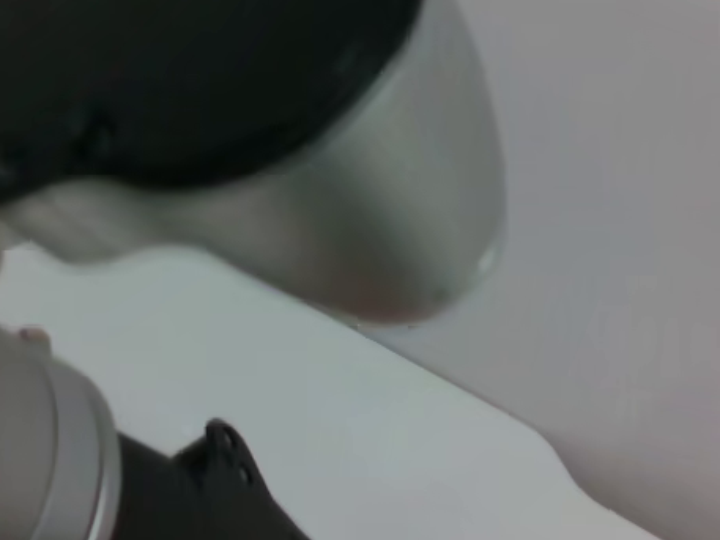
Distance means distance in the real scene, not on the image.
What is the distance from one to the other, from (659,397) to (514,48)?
0.579 ft

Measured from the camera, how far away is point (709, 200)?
402 mm

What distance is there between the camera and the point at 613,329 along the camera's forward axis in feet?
1.512

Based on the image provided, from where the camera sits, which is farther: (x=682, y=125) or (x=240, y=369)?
(x=240, y=369)

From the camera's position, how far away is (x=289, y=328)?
60.2cm

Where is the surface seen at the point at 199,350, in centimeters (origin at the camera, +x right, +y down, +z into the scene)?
(-9.8, 4.9, 58.1)

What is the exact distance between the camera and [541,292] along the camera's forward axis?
0.482 meters

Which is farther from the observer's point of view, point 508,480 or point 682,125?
point 508,480

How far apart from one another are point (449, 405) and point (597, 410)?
0.087 m

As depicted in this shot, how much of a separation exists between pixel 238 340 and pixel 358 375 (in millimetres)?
81

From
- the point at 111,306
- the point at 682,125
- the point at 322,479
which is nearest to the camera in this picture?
the point at 682,125

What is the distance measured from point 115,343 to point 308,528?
0.191 m

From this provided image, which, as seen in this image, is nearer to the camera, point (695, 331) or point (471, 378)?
point (695, 331)

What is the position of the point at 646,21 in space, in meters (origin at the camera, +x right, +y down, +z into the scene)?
(0.115, -0.100, 0.390)

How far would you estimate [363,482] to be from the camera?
0.490 m

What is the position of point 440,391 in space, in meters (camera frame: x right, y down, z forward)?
(0.046, 0.070, 0.552)

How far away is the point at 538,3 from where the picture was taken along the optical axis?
42.0cm

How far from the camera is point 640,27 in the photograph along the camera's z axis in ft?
1.289

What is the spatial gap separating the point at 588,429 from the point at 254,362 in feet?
0.644

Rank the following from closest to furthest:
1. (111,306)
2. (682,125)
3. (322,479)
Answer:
(682,125)
(322,479)
(111,306)

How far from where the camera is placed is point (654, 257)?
0.430 m

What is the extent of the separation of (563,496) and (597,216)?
14.4 centimetres

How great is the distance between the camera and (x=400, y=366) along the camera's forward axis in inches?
22.48
